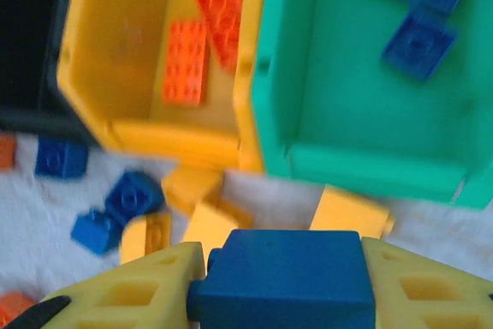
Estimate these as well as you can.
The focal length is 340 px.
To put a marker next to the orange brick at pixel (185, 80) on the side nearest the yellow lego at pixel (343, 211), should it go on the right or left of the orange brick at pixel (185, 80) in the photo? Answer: right
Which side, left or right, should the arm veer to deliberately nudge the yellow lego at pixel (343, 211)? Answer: right
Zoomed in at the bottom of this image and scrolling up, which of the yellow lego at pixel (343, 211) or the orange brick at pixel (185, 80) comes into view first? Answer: the yellow lego
